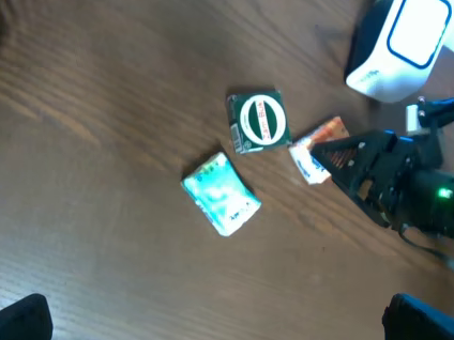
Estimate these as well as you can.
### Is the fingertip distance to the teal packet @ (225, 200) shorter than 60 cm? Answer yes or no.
yes

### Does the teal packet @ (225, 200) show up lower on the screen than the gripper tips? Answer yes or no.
no

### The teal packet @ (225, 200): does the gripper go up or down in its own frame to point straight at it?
down

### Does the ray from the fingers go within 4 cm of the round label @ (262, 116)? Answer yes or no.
no

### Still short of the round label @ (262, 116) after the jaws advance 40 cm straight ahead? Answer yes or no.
no

